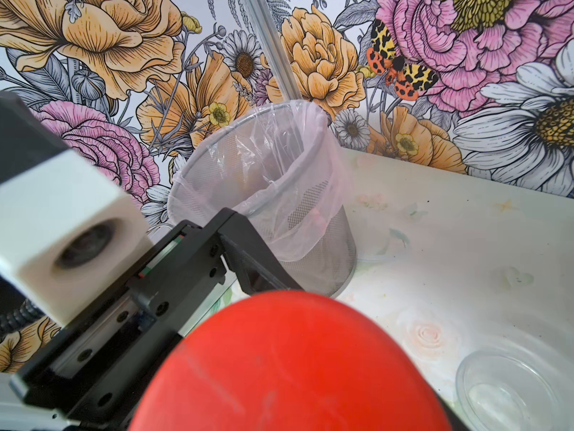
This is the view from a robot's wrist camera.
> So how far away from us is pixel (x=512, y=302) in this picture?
Roughly 338 mm.
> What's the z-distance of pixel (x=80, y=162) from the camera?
Roughly 76 mm.
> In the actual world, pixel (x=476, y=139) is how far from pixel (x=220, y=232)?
Roughly 524 mm.
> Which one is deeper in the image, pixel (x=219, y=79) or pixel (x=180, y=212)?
Pixel (x=219, y=79).
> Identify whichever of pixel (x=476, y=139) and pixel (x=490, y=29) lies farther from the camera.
Pixel (x=476, y=139).
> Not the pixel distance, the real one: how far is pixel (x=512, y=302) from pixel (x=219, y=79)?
Roughly 737 mm.
